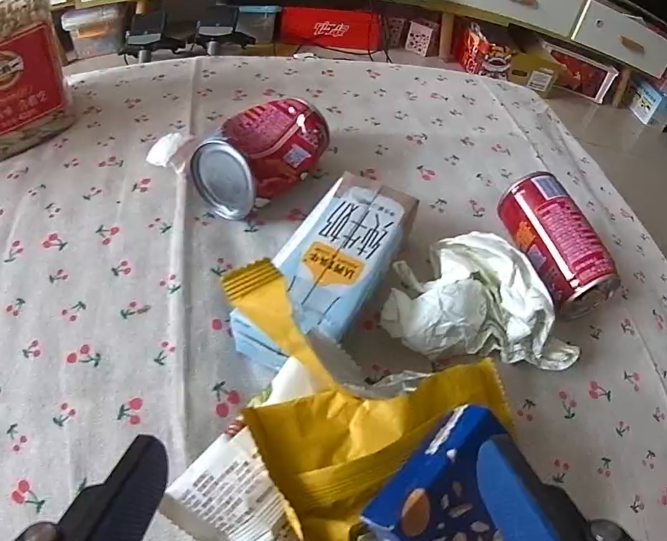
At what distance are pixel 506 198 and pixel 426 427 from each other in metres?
0.18

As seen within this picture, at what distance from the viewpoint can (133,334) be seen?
0.20 metres

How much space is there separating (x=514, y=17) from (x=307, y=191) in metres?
1.18

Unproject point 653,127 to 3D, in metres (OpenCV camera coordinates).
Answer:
(1.281, -0.621, 1.384)

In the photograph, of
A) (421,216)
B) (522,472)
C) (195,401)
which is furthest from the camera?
(421,216)

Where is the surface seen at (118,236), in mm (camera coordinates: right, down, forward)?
(-126, -23, 241)

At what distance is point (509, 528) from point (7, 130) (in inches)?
14.94

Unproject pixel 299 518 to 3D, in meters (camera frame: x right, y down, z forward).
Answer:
(-0.012, 0.086, 0.138)

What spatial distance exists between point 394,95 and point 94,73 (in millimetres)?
288

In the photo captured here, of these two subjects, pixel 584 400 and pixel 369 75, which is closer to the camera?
pixel 584 400

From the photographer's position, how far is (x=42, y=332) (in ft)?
0.64

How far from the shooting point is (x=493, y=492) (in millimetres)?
96

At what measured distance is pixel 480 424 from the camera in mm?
145

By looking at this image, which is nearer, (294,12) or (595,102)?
(294,12)

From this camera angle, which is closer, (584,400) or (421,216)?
(584,400)

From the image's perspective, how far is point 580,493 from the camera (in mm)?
187

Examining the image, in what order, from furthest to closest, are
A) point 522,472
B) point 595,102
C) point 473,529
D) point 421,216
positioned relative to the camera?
point 595,102
point 421,216
point 473,529
point 522,472

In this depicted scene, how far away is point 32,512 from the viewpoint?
141 millimetres

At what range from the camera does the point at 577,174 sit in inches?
14.70

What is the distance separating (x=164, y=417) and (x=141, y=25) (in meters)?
1.08

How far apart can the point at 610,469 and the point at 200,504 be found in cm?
21.6

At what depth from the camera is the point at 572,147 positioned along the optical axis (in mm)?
415

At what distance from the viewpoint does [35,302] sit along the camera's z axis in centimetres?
20.6
